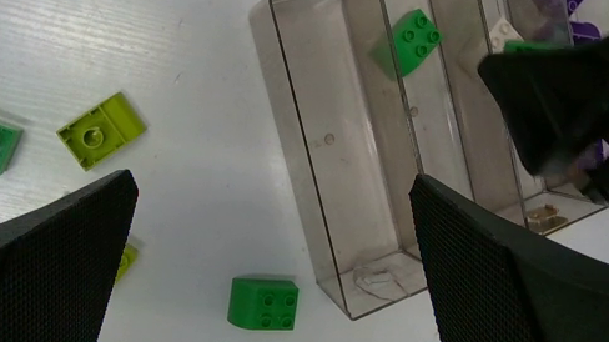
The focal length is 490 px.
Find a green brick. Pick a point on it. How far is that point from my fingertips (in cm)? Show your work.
Where the fingertips would meet: at (270, 179), depth ≈ 14.9 cm
Green brick: at (263, 302), depth ≈ 35.0 cm
Forward = object depth - fingertip depth = 35.0 - 14.9 = 20.1 cm
Right of the fingertips ≈ -1.3 cm
Down from the fingertips ≈ 11.2 cm
Straight-line distance = √(forward² + right² + down²) = √(20.1² + (-1.3)² + 11.2²) = 23.0 cm
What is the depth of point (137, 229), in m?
0.345
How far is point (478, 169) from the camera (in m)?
0.411
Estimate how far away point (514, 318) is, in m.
0.082
